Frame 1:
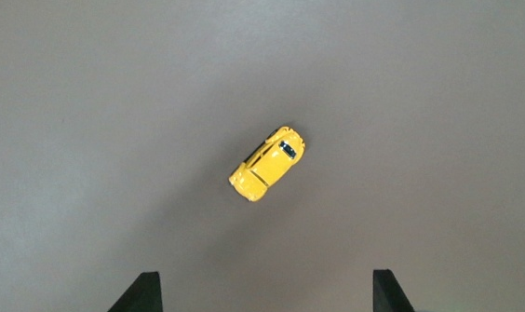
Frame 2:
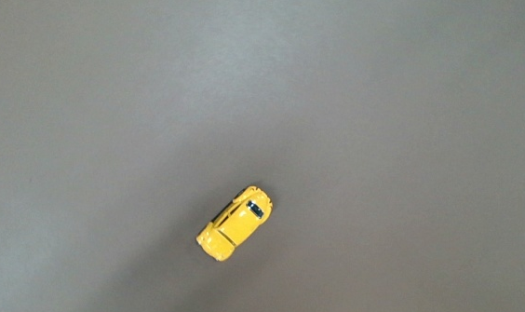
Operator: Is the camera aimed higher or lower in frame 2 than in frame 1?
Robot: Higher.
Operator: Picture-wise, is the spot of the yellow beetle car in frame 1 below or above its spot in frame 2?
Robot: Above.
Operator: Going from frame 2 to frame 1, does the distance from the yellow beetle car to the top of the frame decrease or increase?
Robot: Decrease.
